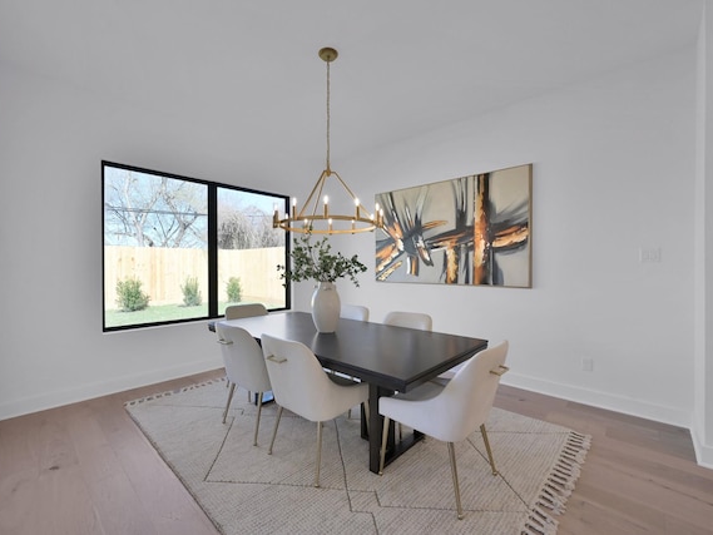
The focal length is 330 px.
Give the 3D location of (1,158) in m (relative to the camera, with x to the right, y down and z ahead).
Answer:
(-2.75, -0.84, 2.47)

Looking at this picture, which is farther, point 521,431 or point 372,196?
point 372,196

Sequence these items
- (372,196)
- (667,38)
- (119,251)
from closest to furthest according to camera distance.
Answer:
(667,38), (119,251), (372,196)

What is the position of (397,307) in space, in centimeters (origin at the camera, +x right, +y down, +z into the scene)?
(51, 50, 425)

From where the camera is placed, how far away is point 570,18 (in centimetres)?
220

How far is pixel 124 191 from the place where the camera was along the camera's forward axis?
10.4 feet

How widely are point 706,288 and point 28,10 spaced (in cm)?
451

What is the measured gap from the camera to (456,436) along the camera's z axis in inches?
63.7

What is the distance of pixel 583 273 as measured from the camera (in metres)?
2.99

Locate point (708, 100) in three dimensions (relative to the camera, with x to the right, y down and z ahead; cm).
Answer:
(211, -100, 210)

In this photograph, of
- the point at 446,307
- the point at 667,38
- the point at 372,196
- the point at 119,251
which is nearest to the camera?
the point at 667,38

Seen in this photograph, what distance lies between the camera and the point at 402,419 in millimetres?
1758

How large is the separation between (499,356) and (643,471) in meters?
1.30

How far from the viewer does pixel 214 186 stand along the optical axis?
12.6 feet

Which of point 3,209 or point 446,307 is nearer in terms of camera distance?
point 3,209

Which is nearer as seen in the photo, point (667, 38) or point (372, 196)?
point (667, 38)

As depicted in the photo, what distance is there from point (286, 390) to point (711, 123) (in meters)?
2.97

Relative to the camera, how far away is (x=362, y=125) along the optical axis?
3.79 m

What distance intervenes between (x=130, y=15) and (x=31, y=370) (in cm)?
277

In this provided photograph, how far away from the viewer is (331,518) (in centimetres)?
157

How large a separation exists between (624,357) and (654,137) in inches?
68.7

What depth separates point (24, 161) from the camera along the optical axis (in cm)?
257

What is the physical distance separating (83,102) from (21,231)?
124cm
